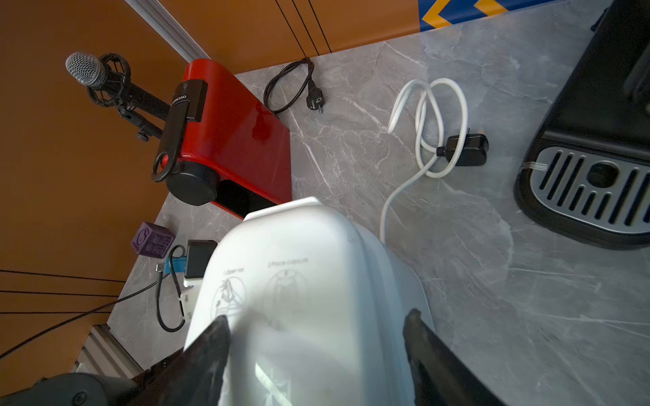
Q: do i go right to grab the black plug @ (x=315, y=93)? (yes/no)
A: No.
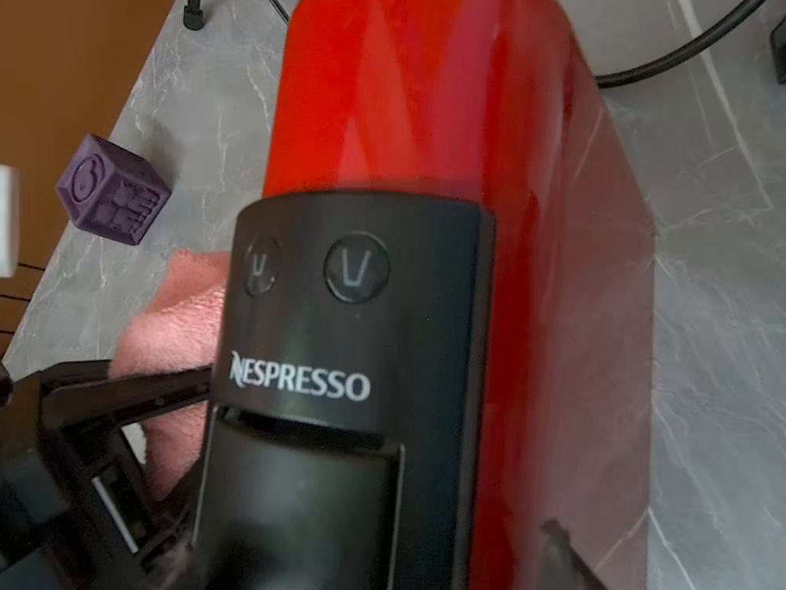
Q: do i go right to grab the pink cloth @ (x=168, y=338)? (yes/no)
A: No.
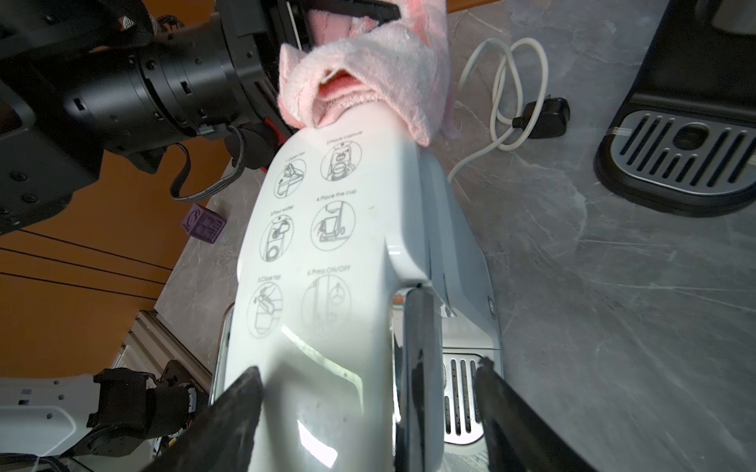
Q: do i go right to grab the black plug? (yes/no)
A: Yes.
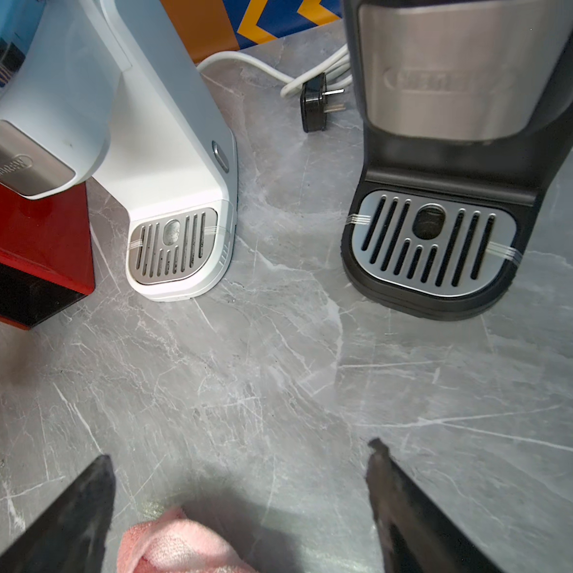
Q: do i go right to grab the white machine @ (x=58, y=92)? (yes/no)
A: No.
